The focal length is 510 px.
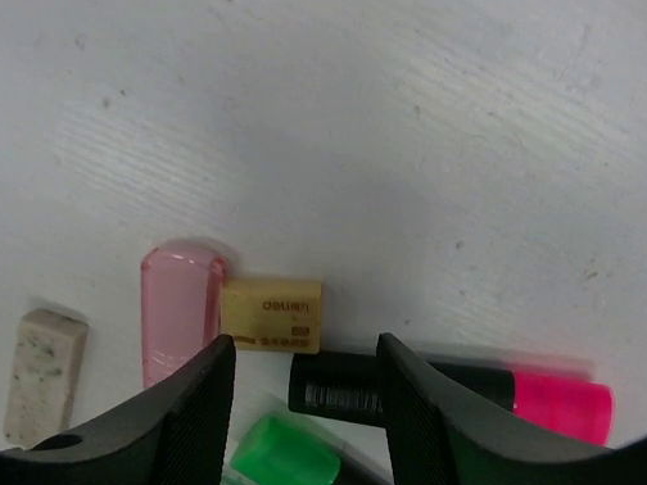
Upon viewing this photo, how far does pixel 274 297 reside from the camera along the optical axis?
0.521 feet

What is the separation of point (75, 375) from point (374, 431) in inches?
4.41

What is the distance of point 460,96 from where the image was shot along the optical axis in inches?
5.85

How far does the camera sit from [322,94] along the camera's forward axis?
0.493 ft

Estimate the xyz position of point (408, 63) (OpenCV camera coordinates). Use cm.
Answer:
(2.4, -5.1, 14.7)

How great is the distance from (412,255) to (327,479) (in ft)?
0.278

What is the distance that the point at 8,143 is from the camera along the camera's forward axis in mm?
160

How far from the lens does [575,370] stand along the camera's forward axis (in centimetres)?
17.1

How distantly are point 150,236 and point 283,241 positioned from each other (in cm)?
4.4

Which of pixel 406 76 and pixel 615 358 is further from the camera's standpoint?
pixel 615 358

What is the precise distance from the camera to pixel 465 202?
0.157 metres

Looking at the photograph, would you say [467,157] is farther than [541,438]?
Yes

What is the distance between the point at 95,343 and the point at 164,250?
0.049 m

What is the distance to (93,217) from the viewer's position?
16.5 cm

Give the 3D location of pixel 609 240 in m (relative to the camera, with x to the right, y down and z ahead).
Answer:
(0.088, -0.001, 0.158)

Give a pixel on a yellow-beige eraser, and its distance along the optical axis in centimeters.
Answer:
[272,314], 16.0 centimeters

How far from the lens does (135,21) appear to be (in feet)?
0.485
